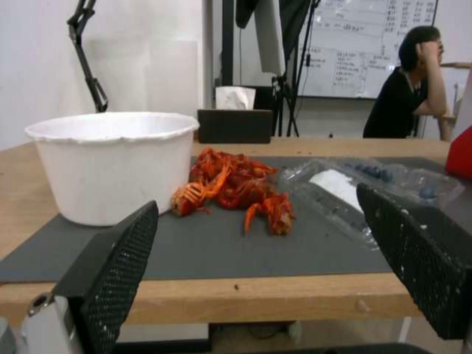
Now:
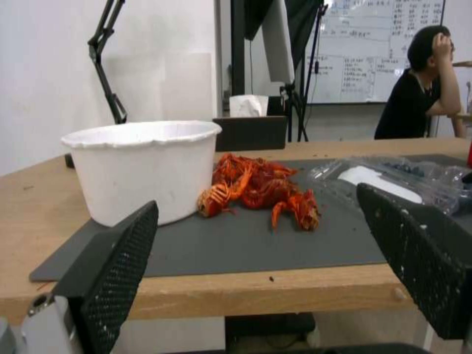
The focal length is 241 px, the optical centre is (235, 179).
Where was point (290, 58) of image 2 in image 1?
[281, 50]
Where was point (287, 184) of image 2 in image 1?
[263, 185]
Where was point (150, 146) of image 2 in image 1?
[118, 143]
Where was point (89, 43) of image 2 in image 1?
[69, 22]
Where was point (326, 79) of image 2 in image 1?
[318, 72]
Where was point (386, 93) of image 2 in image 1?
[376, 89]
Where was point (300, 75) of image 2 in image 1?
[292, 66]
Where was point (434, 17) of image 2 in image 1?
[427, 16]
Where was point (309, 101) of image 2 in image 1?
[300, 94]
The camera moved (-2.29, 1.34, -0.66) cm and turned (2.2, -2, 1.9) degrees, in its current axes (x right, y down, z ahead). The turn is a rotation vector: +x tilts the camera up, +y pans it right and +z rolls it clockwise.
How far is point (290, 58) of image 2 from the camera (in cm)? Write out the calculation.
Same point in image 1: (281, 50)
Lens distortion: small, but non-square pixels can throw off triangulation
Depth: about 130.5 cm
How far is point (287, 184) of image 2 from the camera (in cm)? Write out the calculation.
Same point in image 1: (263, 185)
Lens distortion: small
Corrected for the turn = (263, 185) rotated by (-2.2, 2, -1.9) degrees = (272, 193)
Shift in x = 272 - 287 = -15 px
Pixels from centre = 272 - 235 = 37 px
Depth = (focal length * move right - pixels from centre * move ahead) / shift = (241 * (-2.29) - 37 * (-0.66)) / (-15) = (-551.89 - (-24.42)) / (-15) = -527.47 / (-15) = 35.2 cm
